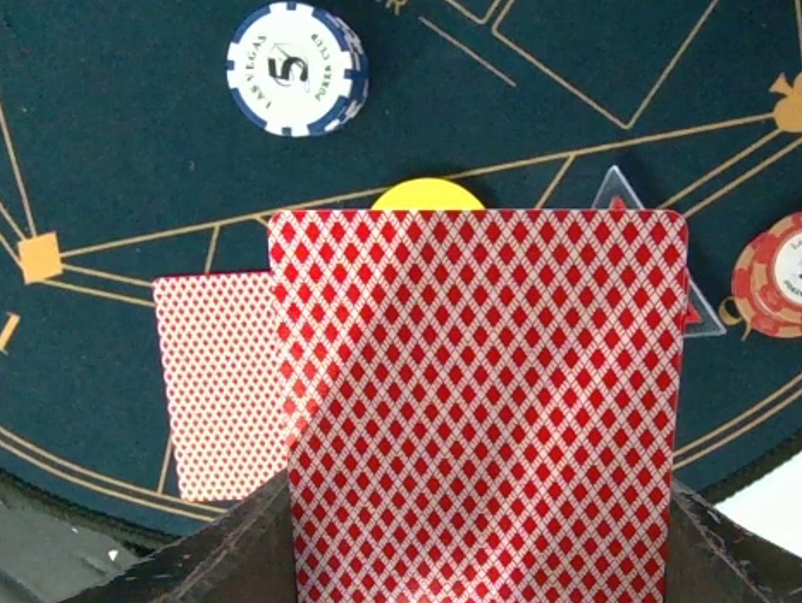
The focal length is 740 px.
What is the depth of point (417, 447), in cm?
12.0
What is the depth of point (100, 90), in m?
0.268
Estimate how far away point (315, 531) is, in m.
0.126
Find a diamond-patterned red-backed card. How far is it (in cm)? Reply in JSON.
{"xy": [484, 341], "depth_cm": 11.5}
